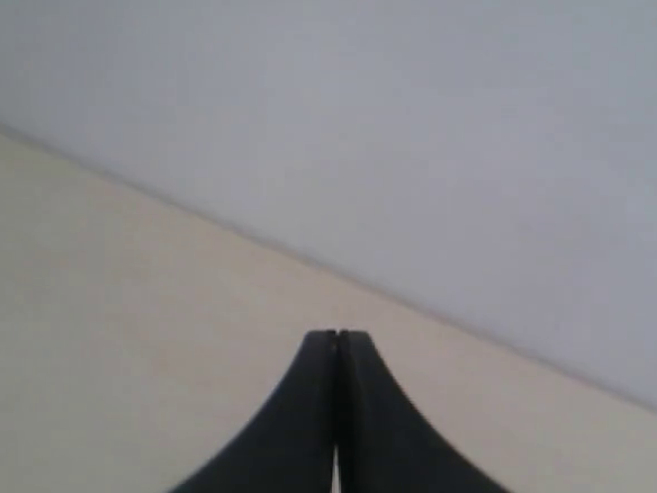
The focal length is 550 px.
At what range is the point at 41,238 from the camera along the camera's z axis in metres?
0.453

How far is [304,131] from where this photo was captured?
0.444m

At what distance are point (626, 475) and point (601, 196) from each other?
0.231m

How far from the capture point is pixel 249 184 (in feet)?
1.628

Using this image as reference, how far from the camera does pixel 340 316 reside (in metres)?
0.486

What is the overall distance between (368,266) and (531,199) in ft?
0.520

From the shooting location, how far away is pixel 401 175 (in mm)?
443

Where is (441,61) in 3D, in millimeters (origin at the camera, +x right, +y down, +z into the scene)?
(78, -128, 378)

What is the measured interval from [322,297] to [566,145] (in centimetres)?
23.5

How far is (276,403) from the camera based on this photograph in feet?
0.284

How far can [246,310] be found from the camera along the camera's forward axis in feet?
1.517

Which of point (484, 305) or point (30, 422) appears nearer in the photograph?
point (30, 422)

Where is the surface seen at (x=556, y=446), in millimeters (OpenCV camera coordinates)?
(185, 162, 457)

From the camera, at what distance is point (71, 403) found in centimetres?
36.9

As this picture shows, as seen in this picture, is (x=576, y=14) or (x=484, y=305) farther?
(x=484, y=305)

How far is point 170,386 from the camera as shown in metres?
0.397

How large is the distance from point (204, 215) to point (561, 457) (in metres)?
0.373

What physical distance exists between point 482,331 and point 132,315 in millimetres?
309

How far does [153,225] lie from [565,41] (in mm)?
359

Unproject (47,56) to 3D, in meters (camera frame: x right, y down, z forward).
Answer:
(-0.240, -0.162, 0.477)
